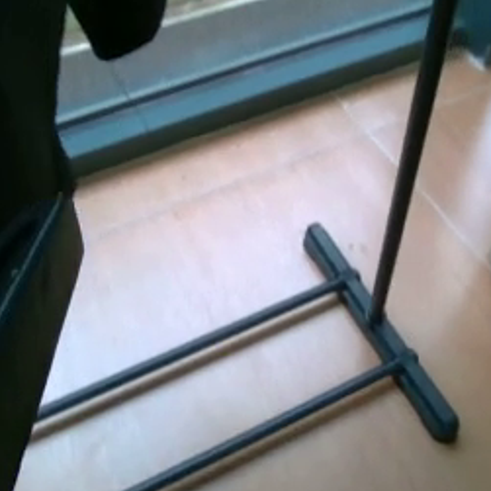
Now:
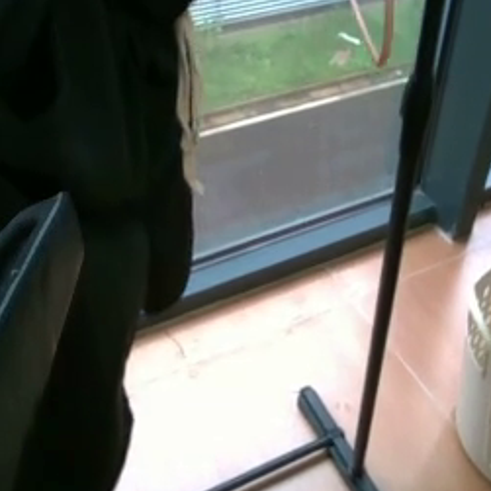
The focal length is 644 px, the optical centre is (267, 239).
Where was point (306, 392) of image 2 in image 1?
[313, 229]
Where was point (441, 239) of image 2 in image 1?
[470, 66]
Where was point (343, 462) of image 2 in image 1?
[359, 307]
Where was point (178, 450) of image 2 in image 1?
[163, 296]
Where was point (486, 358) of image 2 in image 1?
out of view
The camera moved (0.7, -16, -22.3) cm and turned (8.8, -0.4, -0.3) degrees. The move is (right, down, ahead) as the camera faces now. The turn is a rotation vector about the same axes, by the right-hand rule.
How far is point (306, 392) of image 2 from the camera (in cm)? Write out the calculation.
Same point in image 1: (313, 229)
Lens distortion: small
Corrected for the turn = (313, 229) rotated by (-8.8, 0.4, 0.3) degrees = (318, 329)
Shift in y = 329 − 392 = -63 px
Pixels from centre = 329 − 239 = 90 px
Depth = (focal length × move down − pixels from centre × move ahead) / shift = (644 × (-16) − 90 × (-22.3)) / (-63) = (-10304 − (-2007)) / (-63) = -8297 / (-63) = 131.7 cm
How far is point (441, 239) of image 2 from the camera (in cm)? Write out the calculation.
Same point in image 1: (470, 66)
Lens distortion: small
Corrected for the turn = (470, 66) rotated by (-8.8, 0.4, 0.3) degrees = (470, 169)
Shift in y = 169 − 239 = -70 px
Pixels from centre = 169 − 239 = -70 px
Depth = (focal length × move down − pixels from centre × move ahead) / shift = (644 × (-16) − (-70) × (-22.3)) / (-70) = (-10304 − 1561) / (-70) = -11865 / (-70) = 169.5 cm
